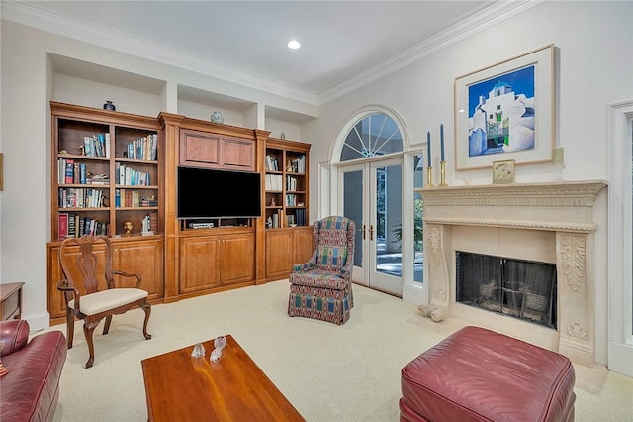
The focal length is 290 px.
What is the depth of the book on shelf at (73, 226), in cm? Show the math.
Opposite edges: (73, 213), (73, 236)
Actual size ≈ 27.9 cm
Apparent size = 236 − 213 = 23 px
Depth = focal length × actual size / apparent size = 290 × 27.9 / 23 = 351.8 cm
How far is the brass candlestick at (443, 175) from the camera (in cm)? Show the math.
Opposite edges: (443, 160), (443, 186)
Actual size ≈ 29.9 cm
Apparent size = 186 − 160 = 26 px
Depth = focal length × actual size / apparent size = 290 × 29.9 / 26 = 333.5 cm
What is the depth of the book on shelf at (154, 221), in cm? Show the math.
Opposite edges: (153, 212), (155, 233)
Actual size ≈ 30.6 cm
Apparent size = √((155 − 153)² + (233 − 212)²) = 21 px
Depth = focal length × actual size / apparent size = 290 × 30.6 / 21 = 422.6 cm
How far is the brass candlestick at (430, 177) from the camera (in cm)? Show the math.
Opposite edges: (429, 165), (429, 188)
Actual size ≈ 26.4 cm
Apparent size = 188 − 165 = 23 px
Depth = focal length × actual size / apparent size = 290 × 26.4 / 23 = 332.9 cm
